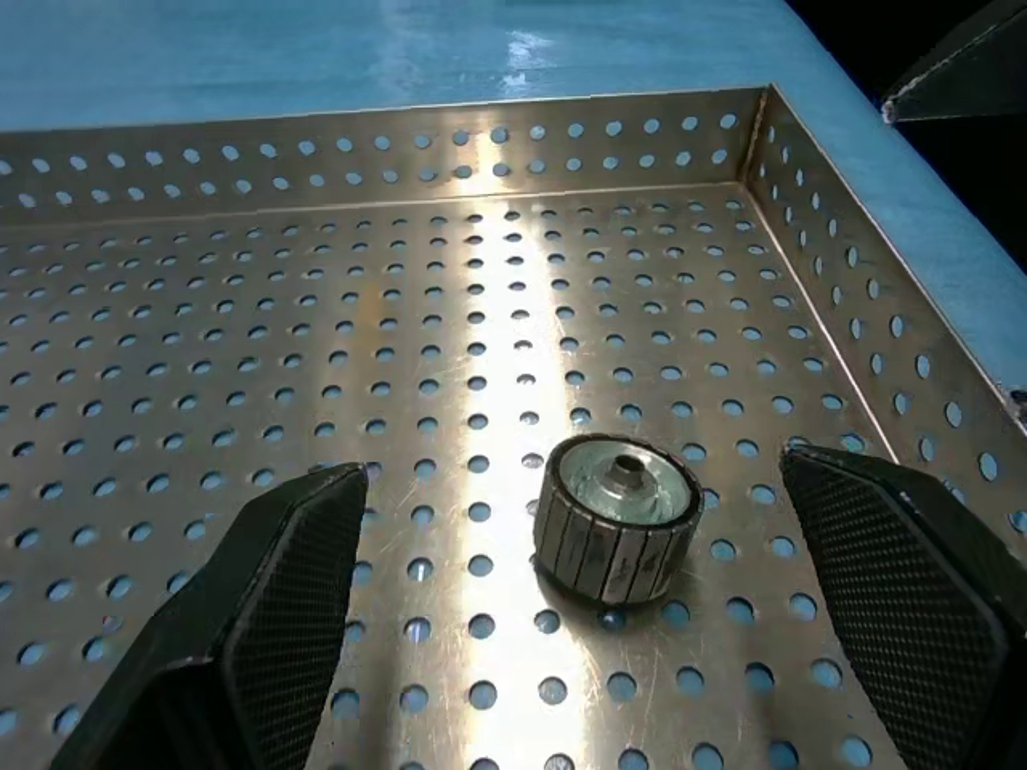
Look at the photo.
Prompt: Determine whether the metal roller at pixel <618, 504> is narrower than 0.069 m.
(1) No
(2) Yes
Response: 2

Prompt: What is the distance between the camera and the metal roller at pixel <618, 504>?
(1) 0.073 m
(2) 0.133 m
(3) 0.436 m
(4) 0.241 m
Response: 2

